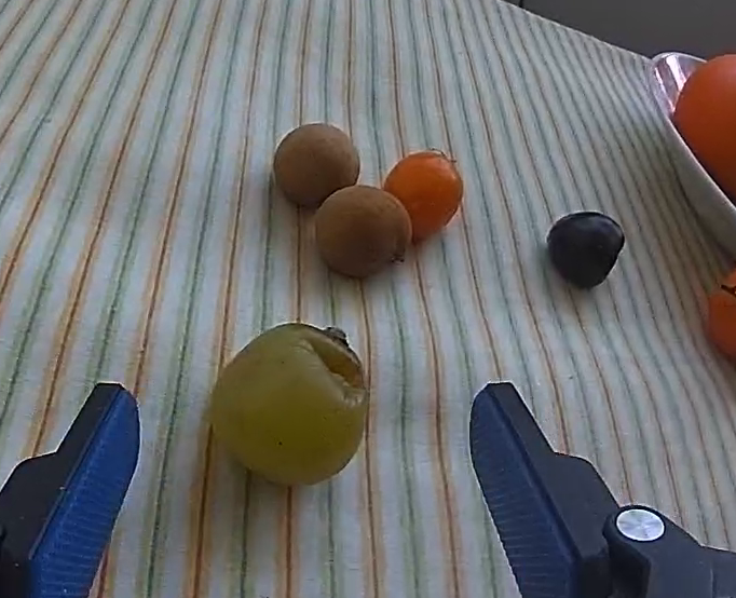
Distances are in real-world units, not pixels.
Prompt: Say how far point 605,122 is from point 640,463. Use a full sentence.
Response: A straight line from point 605,122 to point 640,463 would be 18.3 centimeters long.

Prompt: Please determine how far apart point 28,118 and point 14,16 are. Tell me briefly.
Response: Going straight from point 28,118 to point 14,16 covers 6.0 centimeters.

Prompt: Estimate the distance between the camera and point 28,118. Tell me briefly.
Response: The depth of point 28,118 is 17.7 centimeters.

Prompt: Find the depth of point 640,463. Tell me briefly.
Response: The range from the camera to point 640,463 is 17.9 centimeters.

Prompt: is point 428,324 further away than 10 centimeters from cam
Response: yes

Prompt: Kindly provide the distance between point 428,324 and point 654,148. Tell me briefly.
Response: As the crow flies, point 428,324 to point 654,148 is 19.3 centimeters.

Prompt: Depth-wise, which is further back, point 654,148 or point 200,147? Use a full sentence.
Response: Of the pair point 654,148 and point 200,147, the one farther out is point 654,148.

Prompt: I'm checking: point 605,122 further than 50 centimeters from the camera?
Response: no

